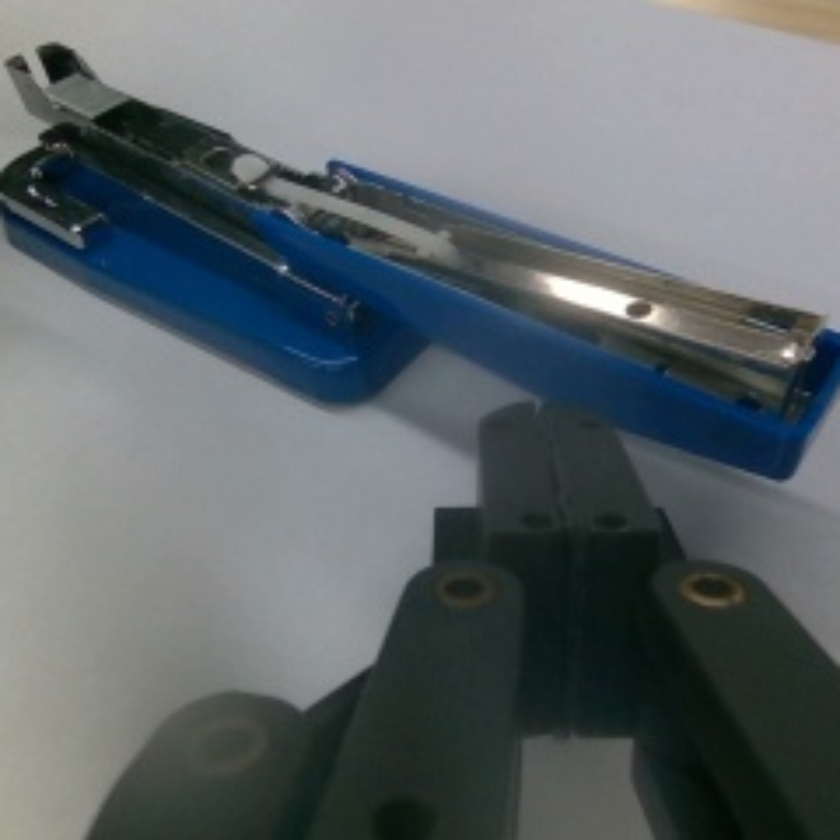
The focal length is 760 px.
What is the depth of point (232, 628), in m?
0.130
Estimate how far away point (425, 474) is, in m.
0.149
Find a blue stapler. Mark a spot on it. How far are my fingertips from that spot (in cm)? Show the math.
Where the fingertips would meet: at (531, 463), depth ≈ 11.2 cm
Blue stapler: at (316, 271), depth ≈ 15.6 cm
Forward = object depth - fingertip depth = 15.6 - 11.2 = 4.4 cm
Right of the fingertips ≈ -4.0 cm
Down from the fingertips ≈ -3.7 cm
Total distance = √(forward² + right² + down²) = √(4.4² + (-4.0)² + (-3.7)²) = 7.0 cm
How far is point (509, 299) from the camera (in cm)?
13.3
